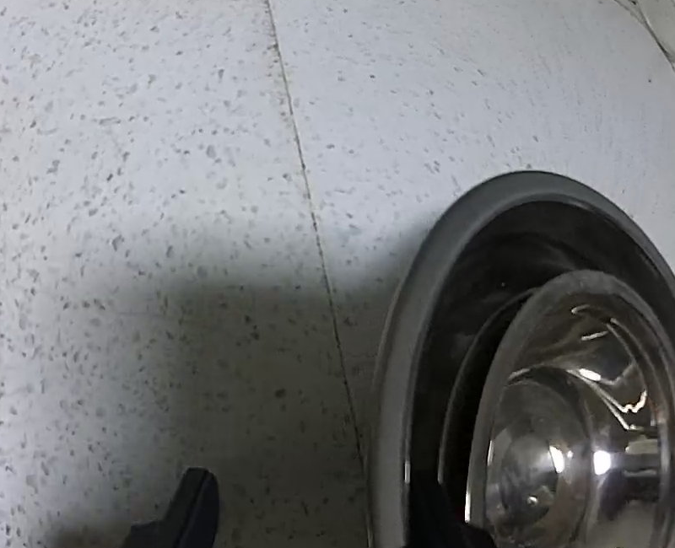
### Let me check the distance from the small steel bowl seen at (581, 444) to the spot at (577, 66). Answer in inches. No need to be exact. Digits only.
11

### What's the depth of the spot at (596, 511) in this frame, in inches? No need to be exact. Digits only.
6

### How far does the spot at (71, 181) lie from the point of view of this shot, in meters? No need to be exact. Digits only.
0.13

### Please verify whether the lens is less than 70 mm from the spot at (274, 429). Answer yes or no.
no

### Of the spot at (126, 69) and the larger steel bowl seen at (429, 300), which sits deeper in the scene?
spot at (126, 69)

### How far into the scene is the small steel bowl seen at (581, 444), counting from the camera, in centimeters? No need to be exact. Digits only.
17

